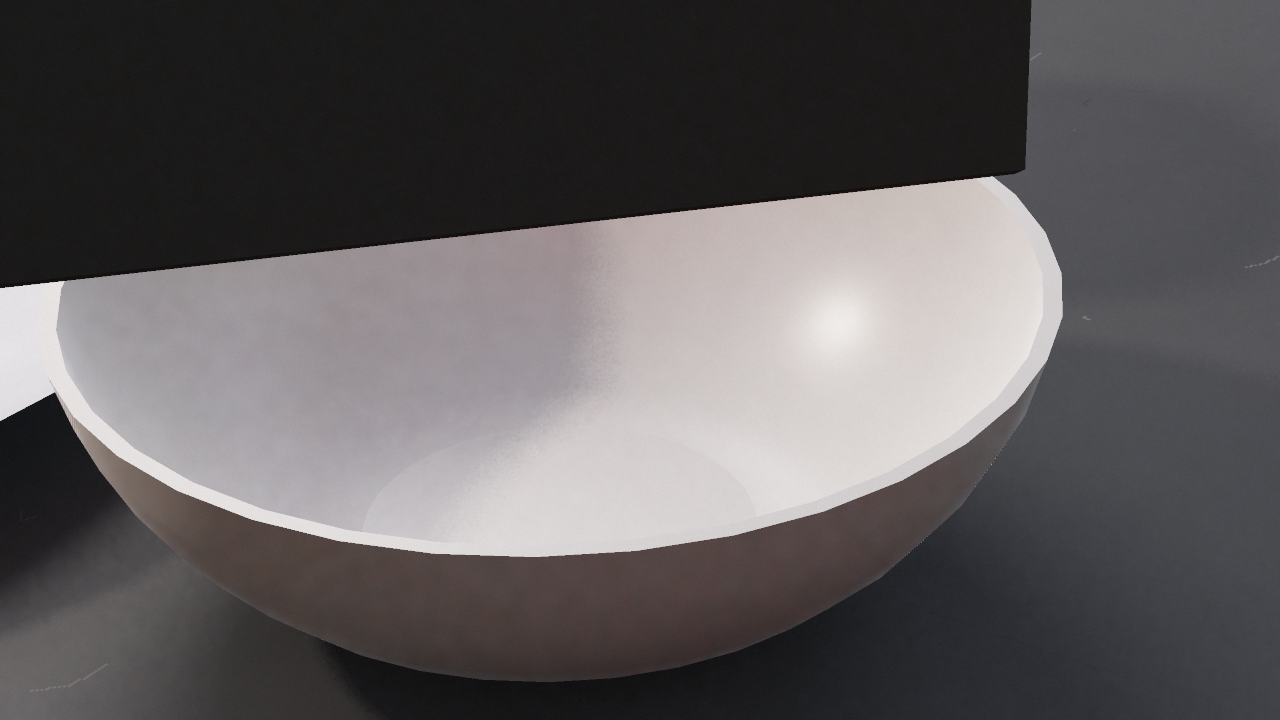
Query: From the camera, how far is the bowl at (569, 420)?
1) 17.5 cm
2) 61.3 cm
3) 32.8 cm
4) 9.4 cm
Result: 2)
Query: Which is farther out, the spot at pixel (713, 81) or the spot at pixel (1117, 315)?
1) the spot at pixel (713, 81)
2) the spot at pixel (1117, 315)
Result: 2)
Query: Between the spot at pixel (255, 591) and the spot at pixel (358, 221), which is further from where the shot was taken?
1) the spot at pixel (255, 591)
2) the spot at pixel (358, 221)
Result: 1)
